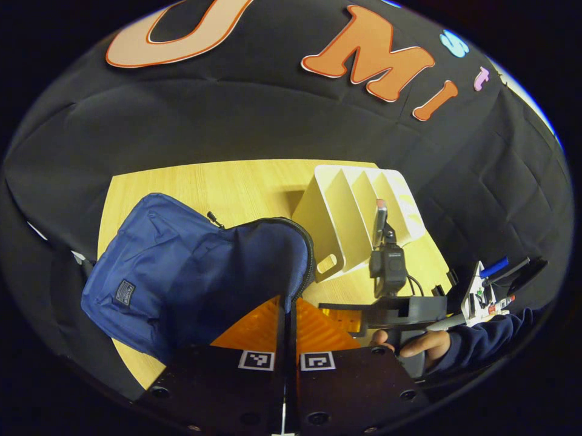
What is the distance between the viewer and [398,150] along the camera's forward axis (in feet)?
2.90

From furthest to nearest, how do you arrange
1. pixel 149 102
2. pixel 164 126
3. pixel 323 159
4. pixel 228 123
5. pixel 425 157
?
pixel 425 157 > pixel 323 159 > pixel 228 123 > pixel 164 126 > pixel 149 102

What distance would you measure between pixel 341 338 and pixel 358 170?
19.49 inches

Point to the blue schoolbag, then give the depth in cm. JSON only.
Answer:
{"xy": [175, 272], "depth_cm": 29.0}

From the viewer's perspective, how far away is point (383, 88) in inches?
16.02

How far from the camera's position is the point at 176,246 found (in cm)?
31.2

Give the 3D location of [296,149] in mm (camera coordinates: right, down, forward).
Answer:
(23, -283, 670)

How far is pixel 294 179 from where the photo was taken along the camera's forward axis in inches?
26.50

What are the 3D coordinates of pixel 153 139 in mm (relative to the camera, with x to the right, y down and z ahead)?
(-366, -244, 386)

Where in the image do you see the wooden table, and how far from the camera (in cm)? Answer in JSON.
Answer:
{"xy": [235, 188], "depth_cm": 56.5}

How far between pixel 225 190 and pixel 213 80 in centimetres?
35.7

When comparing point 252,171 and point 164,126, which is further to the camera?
point 252,171

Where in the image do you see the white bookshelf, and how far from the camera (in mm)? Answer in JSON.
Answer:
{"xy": [350, 206], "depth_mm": 439}

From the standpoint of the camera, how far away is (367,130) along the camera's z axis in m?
0.65

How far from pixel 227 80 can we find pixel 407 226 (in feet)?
2.03

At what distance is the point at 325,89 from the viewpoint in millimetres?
402

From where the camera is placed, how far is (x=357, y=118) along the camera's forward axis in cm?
55.8

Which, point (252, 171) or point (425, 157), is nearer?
point (252, 171)

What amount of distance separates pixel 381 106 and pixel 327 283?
660 mm

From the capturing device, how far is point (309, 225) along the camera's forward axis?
47.6cm
